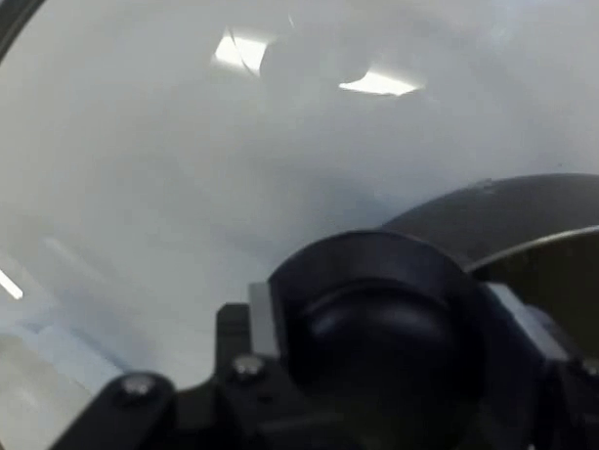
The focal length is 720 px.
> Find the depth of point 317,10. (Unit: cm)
From where the picture was taken, point 317,10 is about 29.3 centimetres away.
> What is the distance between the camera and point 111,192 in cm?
Point 111,192 has a depth from the camera of 30.9 centimetres.
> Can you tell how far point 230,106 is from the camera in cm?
The camera sees point 230,106 at a depth of 30.1 centimetres.
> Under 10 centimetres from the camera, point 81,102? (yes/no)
No
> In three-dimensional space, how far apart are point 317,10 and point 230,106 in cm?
Point 317,10 and point 230,106 sit about 5.2 centimetres from each other.
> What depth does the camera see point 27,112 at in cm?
The distance from the camera to point 27,112 is 29.8 centimetres.
